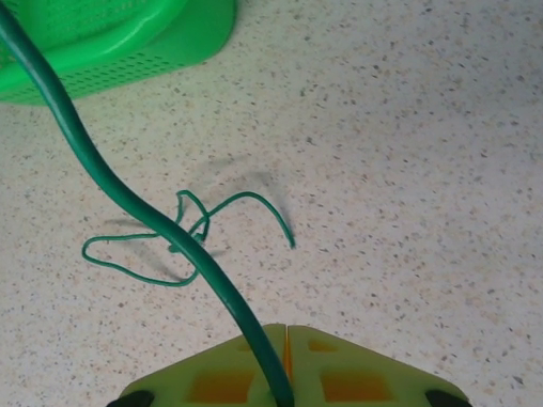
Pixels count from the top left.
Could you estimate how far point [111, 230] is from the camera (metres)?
0.32 m.

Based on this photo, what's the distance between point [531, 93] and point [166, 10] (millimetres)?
188 mm.

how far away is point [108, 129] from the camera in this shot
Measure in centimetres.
33 cm.

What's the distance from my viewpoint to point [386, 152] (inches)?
9 in.

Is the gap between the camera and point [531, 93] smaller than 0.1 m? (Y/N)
N.

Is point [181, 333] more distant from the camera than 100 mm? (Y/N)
Y.

